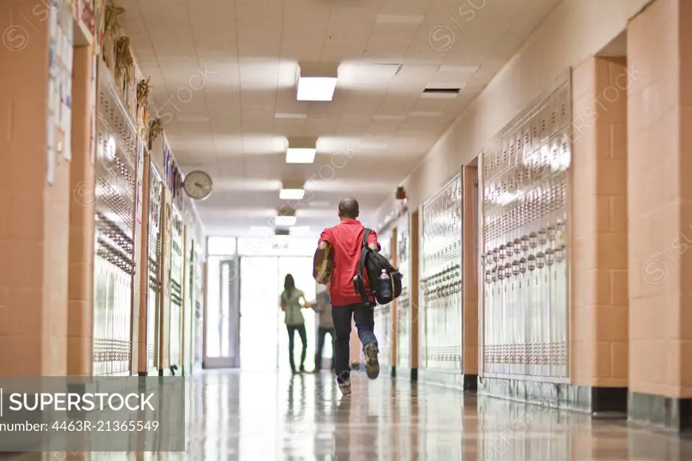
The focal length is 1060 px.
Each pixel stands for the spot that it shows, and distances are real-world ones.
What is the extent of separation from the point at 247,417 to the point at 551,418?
189 cm

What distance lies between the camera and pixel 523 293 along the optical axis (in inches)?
352

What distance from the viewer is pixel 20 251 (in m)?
5.13

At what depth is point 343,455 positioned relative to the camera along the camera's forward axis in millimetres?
3679

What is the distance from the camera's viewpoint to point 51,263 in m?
5.48

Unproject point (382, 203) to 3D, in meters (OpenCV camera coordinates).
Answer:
(0.68, -0.50, 19.57)

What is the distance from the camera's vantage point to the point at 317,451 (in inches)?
149

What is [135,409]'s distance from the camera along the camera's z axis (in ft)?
20.0

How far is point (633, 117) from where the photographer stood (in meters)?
6.29

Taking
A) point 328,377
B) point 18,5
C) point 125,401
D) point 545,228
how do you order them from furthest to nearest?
point 328,377
point 545,228
point 18,5
point 125,401

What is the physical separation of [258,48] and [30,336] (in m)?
4.73

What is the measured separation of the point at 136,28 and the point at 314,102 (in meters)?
3.16

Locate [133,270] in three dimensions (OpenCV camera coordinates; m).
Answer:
(-1.90, 0.36, 9.52)

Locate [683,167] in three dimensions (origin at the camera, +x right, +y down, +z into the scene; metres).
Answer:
(1.76, -0.33, 5.51)

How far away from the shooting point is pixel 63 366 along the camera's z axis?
233 inches

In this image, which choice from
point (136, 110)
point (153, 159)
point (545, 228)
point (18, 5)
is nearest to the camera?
point (18, 5)

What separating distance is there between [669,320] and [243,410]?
100 inches

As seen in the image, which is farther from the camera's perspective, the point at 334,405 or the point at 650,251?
the point at 334,405

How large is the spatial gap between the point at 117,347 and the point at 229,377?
300 inches

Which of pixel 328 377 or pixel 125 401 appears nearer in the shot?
pixel 125 401

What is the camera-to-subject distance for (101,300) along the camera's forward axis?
24.7 feet

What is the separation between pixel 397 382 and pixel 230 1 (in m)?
7.85

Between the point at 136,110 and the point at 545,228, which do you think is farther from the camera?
the point at 136,110
